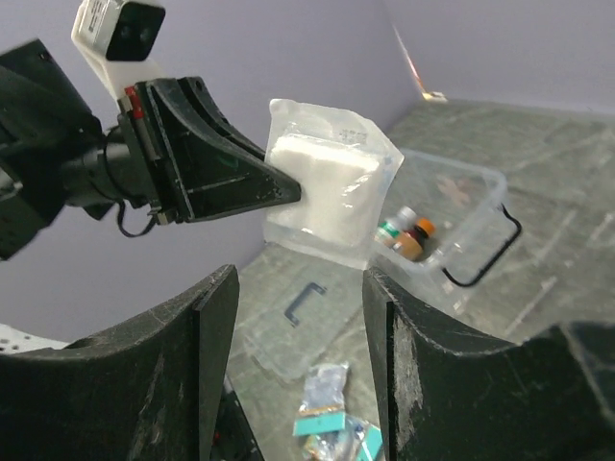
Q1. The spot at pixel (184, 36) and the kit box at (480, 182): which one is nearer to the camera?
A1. the kit box at (480, 182)

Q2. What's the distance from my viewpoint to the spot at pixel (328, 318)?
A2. 61.0 cm

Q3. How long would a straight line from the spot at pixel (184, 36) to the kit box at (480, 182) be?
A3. 53.5 cm

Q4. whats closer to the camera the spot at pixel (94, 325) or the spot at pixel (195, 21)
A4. the spot at pixel (195, 21)

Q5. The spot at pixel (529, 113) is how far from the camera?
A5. 67.1 cm

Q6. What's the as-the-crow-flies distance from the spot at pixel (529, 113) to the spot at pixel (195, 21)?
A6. 60.9 cm

